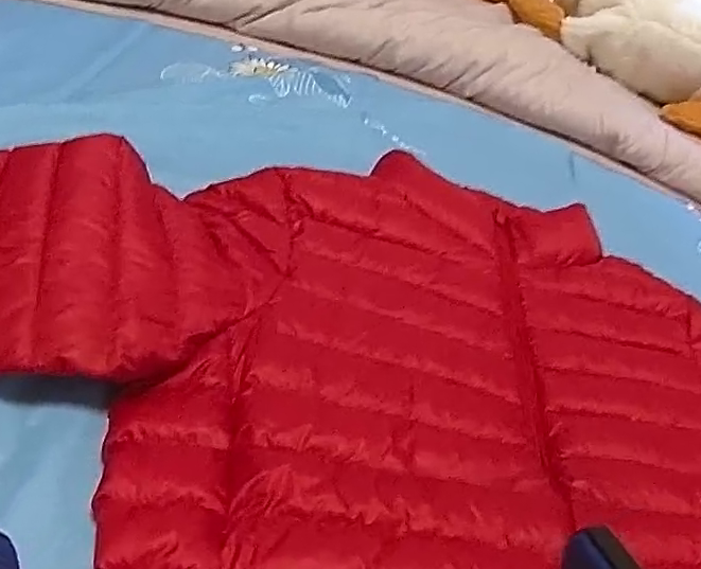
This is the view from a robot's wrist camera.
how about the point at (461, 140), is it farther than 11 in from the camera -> yes
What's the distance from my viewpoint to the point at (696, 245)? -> approximately 65.7 cm
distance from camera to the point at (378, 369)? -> approximately 32.8 cm
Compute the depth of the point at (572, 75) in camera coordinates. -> approximately 75.9 cm
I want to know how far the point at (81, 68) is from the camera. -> approximately 53.1 cm
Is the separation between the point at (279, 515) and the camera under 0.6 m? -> yes
